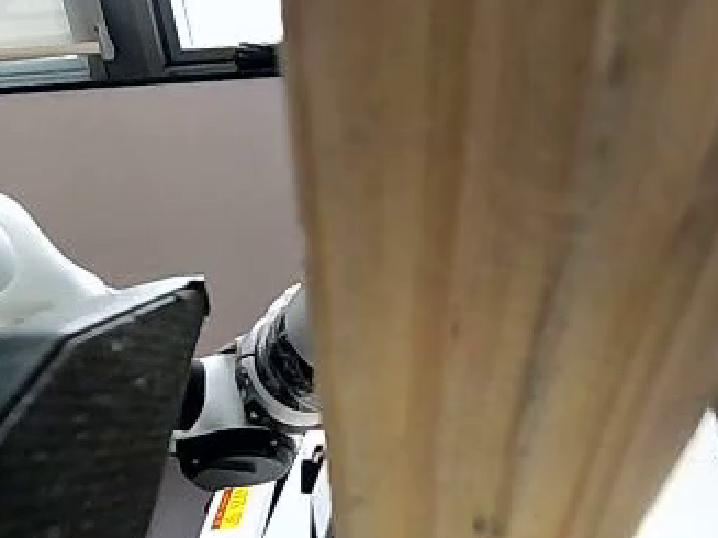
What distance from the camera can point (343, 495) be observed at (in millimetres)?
83

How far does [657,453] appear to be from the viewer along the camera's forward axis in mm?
71

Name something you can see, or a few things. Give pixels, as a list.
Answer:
- leg (591, 244)

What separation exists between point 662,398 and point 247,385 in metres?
0.306

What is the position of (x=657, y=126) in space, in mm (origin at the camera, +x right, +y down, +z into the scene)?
(20, -10, 42)

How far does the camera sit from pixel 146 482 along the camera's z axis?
90mm

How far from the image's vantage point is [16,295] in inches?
12.03

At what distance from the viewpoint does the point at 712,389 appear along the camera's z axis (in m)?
0.066

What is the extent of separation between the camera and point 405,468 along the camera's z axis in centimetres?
7.5

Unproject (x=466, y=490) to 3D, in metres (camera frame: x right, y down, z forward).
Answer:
(0.012, 0.025, 0.076)

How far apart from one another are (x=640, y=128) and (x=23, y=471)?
60mm

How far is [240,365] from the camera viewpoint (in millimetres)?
360

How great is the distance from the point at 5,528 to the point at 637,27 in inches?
2.49

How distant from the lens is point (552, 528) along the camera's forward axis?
8.0 cm
